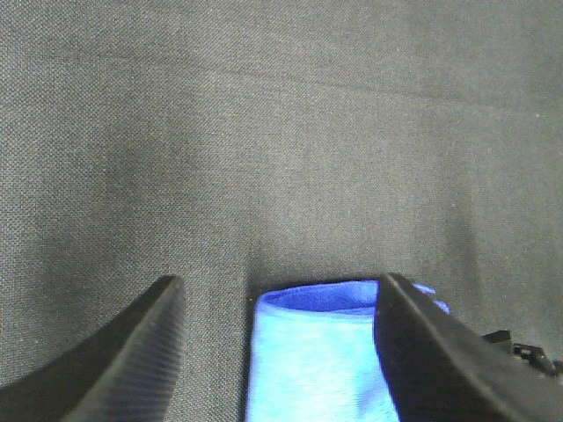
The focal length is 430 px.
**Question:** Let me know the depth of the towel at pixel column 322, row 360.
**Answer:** ~26.9 centimeters

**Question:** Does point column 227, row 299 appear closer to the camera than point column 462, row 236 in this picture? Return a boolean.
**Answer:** true

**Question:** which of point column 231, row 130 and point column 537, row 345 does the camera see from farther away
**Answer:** point column 537, row 345

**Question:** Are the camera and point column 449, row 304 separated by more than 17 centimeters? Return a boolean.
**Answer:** true

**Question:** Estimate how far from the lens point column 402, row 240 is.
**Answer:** ~36.6 centimeters

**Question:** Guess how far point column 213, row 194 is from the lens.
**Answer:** ~30.1 centimeters

